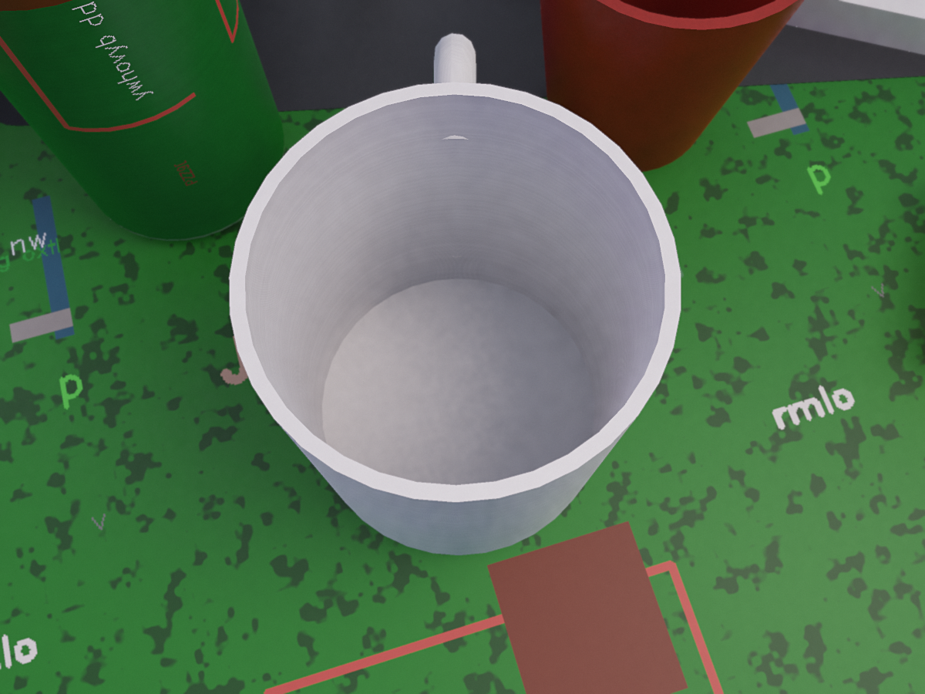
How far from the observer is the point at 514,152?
0.667 feet

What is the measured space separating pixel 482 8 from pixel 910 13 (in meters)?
0.142

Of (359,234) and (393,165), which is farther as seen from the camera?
(359,234)

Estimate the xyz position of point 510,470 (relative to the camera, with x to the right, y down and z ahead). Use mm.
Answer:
(14, 36, 261)

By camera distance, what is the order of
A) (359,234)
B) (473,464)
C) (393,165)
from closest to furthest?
1. (393,165)
2. (359,234)
3. (473,464)

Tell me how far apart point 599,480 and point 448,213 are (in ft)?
0.298

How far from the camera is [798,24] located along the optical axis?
12.29 inches

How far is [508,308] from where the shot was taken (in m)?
0.277

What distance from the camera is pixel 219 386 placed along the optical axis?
0.273 m

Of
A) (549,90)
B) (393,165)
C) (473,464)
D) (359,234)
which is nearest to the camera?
(393,165)

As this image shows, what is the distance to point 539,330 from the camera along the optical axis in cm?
27.5

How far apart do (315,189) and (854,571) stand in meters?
0.185

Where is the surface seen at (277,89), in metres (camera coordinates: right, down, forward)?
(-0.063, -0.088, 0.306)

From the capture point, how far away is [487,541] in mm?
229

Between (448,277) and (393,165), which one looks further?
(448,277)

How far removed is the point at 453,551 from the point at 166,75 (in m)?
0.143

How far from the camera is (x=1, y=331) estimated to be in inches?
10.99

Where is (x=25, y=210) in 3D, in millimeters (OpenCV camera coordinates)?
(-142, -45, 292)

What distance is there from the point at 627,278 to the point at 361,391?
0.323 feet

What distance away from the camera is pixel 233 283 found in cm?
17.3

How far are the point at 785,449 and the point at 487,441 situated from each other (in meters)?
0.089

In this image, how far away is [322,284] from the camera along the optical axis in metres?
0.232

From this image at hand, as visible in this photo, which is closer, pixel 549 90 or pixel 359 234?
pixel 359 234
